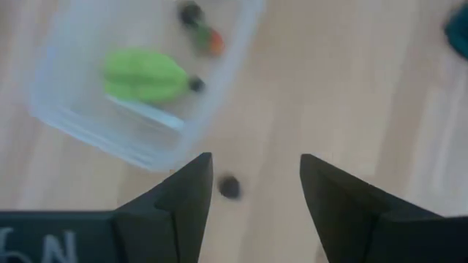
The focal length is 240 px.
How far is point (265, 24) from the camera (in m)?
0.272
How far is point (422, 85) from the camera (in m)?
0.299
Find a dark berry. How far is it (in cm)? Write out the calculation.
Position in the image: (230, 187)
Opposite edges: (229, 175), (229, 198)
Size in the image = 198 - 175 = 23 px
Actual size ≈ 2.5 cm
Depth = focal length · actual size / size in the image = 240 · 2.5 / 23 = 26.1 cm
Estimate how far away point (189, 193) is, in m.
0.076
